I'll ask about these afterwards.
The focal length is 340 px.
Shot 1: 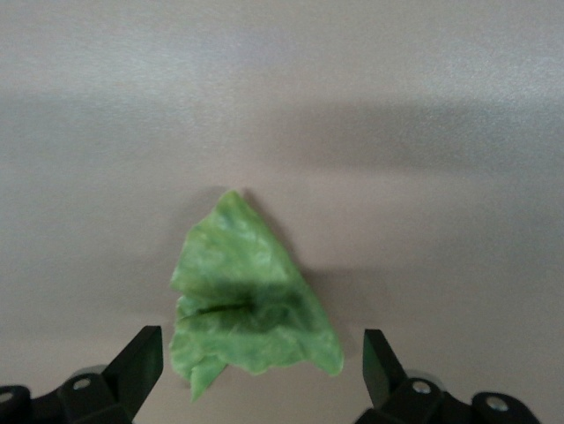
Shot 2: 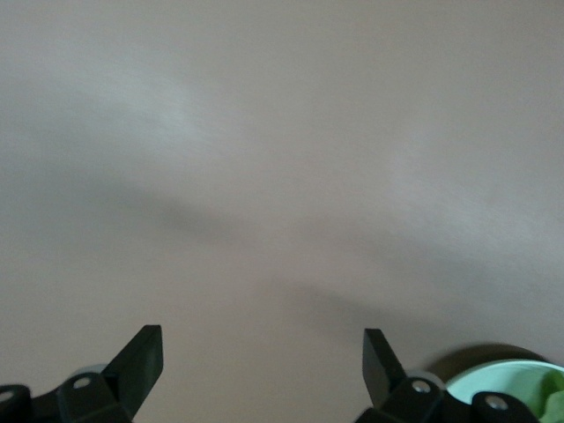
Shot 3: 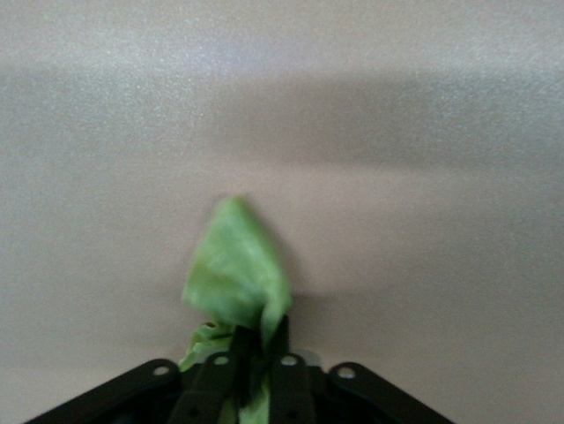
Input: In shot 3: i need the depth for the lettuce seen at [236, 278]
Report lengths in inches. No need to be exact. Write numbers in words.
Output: Five inches
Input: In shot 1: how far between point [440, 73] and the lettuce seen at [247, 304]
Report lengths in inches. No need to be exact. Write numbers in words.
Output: Six inches
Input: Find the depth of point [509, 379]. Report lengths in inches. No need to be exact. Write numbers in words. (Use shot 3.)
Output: Six inches
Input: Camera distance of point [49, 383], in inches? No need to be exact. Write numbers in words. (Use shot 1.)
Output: Nine inches
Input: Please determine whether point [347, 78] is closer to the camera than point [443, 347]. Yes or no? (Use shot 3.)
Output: Yes
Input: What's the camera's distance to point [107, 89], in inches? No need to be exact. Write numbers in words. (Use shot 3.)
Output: Five inches
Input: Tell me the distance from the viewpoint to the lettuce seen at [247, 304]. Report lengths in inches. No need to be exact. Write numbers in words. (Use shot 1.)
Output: Seven inches
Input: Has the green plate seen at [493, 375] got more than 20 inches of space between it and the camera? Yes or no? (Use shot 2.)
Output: No
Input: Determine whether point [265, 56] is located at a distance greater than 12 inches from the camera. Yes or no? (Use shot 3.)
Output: No
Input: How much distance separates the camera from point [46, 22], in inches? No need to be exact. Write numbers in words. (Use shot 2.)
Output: Twelve inches
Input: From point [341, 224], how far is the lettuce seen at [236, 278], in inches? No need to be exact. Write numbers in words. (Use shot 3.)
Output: Two inches
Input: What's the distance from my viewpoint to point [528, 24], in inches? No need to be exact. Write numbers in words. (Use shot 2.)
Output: Twelve inches
